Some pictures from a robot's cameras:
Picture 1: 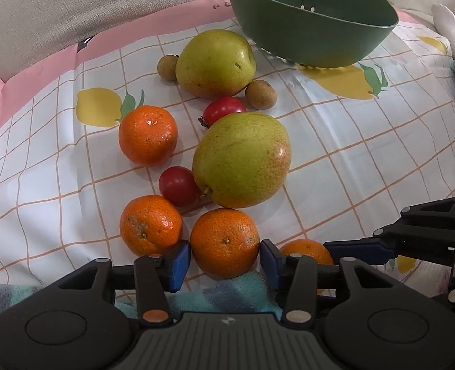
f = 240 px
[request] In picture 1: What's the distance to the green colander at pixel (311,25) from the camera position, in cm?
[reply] About 15.6 cm
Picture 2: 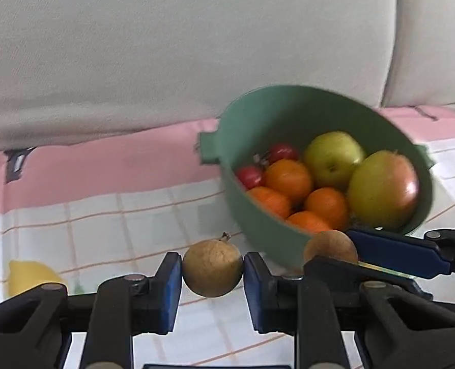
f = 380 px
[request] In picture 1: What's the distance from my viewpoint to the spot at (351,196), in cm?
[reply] About 18.7 cm
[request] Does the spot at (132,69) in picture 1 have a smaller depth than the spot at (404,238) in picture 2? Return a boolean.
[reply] False
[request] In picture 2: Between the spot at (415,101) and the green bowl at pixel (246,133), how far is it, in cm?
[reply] About 40.5 cm
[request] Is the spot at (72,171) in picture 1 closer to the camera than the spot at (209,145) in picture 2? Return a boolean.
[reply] True
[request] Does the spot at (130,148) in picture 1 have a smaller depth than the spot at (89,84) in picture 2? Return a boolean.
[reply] True
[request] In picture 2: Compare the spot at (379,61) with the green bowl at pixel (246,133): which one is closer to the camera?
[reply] The green bowl at pixel (246,133)
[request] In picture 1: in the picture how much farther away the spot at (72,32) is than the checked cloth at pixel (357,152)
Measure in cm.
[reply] About 7.2 cm
